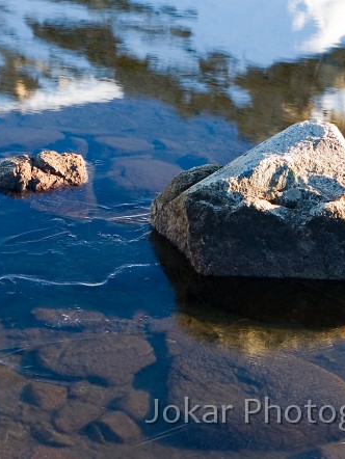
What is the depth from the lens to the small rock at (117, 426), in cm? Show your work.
Edges: (93, 430), (140, 430)
Physical size parallel to the image plane ≈ 23.1 cm
Size in the image = 140 - 93 = 47 px
Focal length ≈ 850 px
Depth = focal length * physical size / size in the image = 850 * 23.1 / 47 = 417.8 cm
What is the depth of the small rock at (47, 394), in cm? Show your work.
Edges: (23, 392), (66, 400)
Physical size parallel to the image plane ≈ 22.7 cm
Size in the image = sqrt((66 - 23)^2 + (400 - 392)^2) = 44 px
Depth = focal length * physical size / size in the image = 850 * 22.7 / 44 = 438.5 cm
